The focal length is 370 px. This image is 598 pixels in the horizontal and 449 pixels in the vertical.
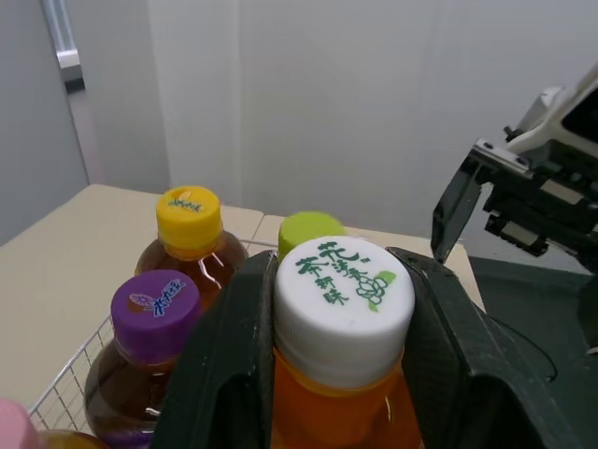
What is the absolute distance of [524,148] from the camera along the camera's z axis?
18.9 cm

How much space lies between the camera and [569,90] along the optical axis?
17.6cm

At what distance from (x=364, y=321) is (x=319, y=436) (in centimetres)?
3.7

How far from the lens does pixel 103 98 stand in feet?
2.700

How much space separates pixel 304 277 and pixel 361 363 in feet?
0.070

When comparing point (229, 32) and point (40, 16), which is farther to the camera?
point (229, 32)

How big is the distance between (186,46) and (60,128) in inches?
13.12

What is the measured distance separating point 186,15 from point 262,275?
91.2cm

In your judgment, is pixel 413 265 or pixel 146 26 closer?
pixel 413 265

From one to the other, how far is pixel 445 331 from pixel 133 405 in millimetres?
123

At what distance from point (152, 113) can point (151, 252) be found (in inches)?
29.25

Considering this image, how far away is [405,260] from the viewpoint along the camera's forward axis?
8.9cm

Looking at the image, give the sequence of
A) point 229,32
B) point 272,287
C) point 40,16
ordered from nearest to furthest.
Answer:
point 272,287 → point 40,16 → point 229,32

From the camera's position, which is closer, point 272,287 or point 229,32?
point 272,287

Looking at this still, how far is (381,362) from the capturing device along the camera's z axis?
76 millimetres

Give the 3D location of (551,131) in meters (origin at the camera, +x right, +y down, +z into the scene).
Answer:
(0.122, -0.046, 0.177)

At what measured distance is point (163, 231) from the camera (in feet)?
0.544

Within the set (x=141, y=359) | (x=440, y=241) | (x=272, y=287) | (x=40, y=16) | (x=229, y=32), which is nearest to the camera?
(x=272, y=287)

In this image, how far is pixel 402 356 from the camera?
0.082 m

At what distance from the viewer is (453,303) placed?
0.228 feet

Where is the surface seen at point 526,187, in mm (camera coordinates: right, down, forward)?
(113, -19, 184)

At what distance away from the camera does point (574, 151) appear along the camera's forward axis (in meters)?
0.176

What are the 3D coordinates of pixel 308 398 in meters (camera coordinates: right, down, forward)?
(0.002, 0.039, 0.083)
